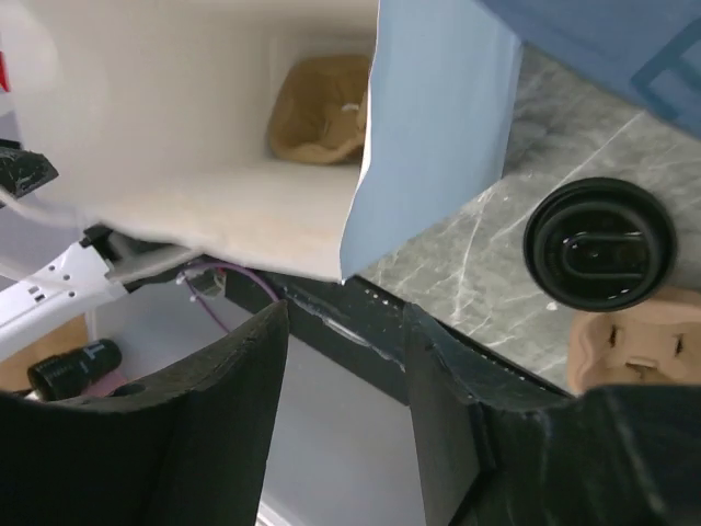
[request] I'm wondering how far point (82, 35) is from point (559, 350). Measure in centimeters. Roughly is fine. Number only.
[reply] 44
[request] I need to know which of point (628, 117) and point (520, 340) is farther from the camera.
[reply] point (520, 340)
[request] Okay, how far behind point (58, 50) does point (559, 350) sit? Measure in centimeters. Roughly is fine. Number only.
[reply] 17
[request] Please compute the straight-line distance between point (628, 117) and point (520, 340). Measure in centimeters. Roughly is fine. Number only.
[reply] 21
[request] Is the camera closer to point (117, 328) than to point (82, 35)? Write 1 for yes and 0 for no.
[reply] 0
